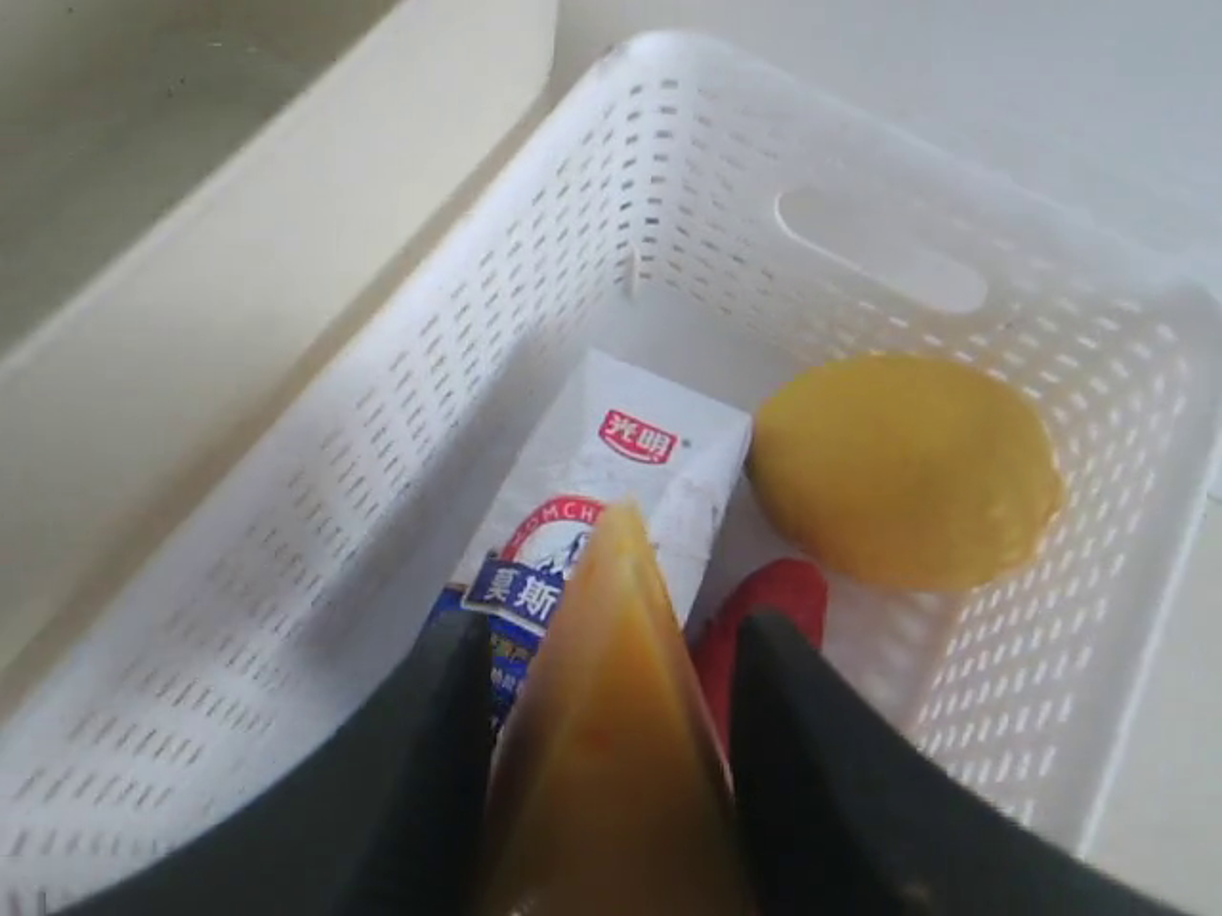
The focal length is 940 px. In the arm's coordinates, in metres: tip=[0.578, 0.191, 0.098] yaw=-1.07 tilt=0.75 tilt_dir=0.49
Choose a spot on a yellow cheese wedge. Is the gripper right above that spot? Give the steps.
Yellow cheese wedge: at (608, 823)
Spot straight below the gripper: (618, 684)
Offset right in the image ≈ -0.002 m
Offset up in the image ≈ -0.016 m
Image right, in the arm's axes = (cos(yaw), sin(yaw)) = (cos(-1.07), sin(-1.07)) = (0.480, -0.877)
Image up, in the arm's axes = (-sin(yaw), cos(yaw)) = (0.877, 0.480)
Move = offset right * image right + offset up * image up = -0.002 * (0.480, -0.877) + (-0.016) * (0.877, 0.480) = (-0.015, -0.006) m
New position = tip + move = (0.578, 0.191) + (-0.015, -0.006) = (0.563, 0.185) m
Length of the move = sqrt((-0.015)^2 + (-0.006)^2) = 0.016 m
Lined up (within 0.02 m)? 0.016 < 0.02, so yes
